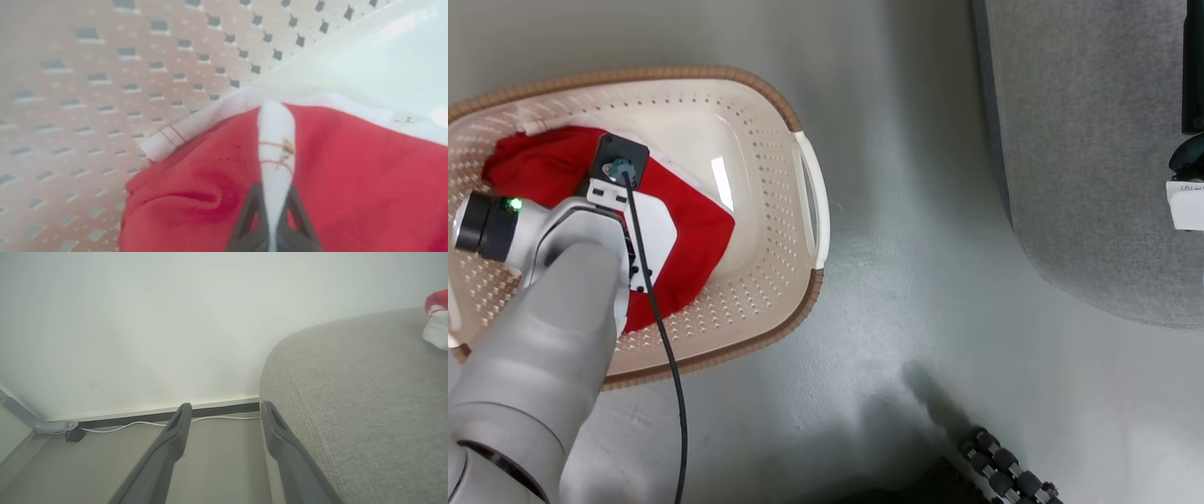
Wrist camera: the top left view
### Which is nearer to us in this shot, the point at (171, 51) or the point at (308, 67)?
The point at (171, 51)

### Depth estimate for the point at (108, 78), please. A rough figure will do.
About 13 centimetres

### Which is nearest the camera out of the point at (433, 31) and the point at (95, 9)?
The point at (95, 9)

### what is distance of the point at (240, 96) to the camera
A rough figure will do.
About 18 centimetres

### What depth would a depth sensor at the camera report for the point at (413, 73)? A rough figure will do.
About 16 centimetres

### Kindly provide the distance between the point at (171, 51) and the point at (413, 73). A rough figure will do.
About 13 centimetres

